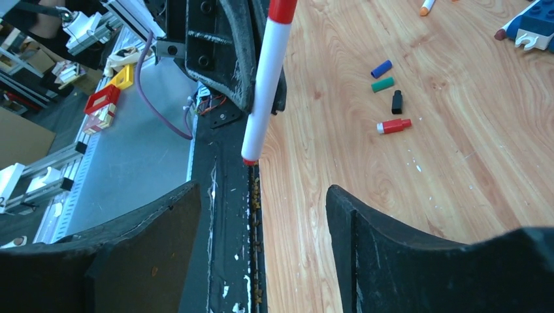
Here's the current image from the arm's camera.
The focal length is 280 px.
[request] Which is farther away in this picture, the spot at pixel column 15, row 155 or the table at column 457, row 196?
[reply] Probably the spot at pixel column 15, row 155.
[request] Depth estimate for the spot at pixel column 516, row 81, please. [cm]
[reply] 32.3 centimeters, roughly.
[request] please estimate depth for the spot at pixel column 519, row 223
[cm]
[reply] The depth is 26.1 centimeters.
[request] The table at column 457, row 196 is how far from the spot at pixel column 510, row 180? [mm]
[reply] Straight line: 50 millimeters.
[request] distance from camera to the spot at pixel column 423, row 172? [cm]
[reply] Close to 32.2 centimeters.
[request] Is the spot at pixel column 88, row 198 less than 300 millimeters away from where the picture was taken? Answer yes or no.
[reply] no
